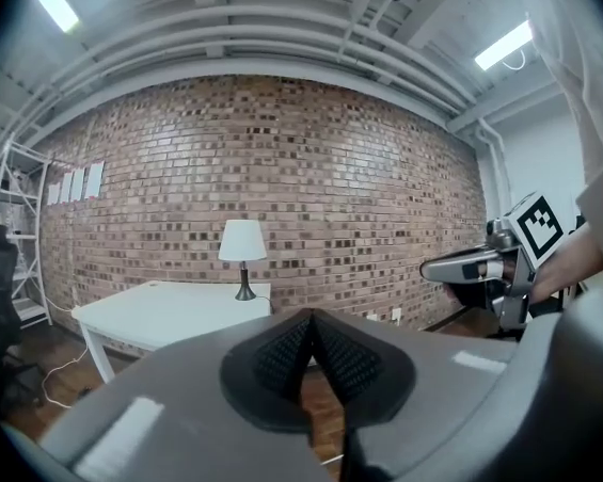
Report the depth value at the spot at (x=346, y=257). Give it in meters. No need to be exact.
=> 1.09 m.
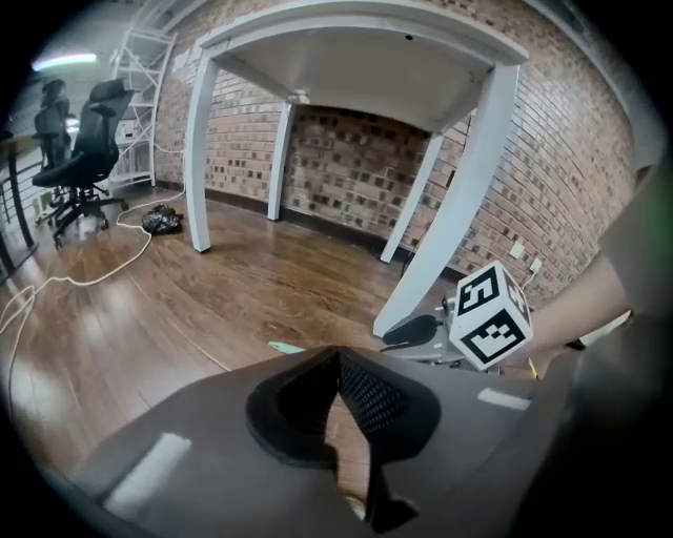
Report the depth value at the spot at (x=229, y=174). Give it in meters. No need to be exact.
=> 0.91 m.
